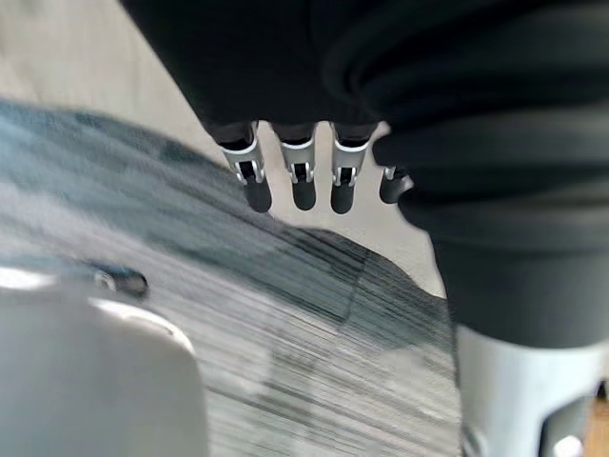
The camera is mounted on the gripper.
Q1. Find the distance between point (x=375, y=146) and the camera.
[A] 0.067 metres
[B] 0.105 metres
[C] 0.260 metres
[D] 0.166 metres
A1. A

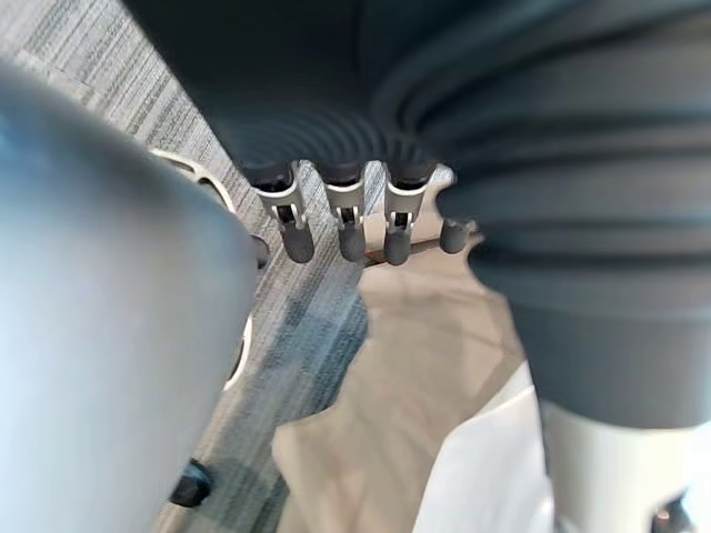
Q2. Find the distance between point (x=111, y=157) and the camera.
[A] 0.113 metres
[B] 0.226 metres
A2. A

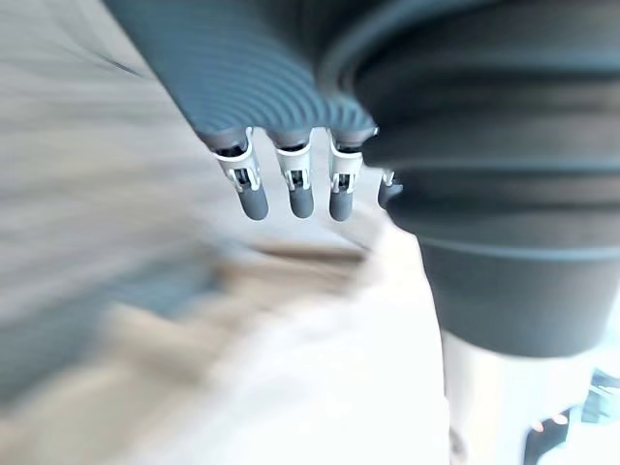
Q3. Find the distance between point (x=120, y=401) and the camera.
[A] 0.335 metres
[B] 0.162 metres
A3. B

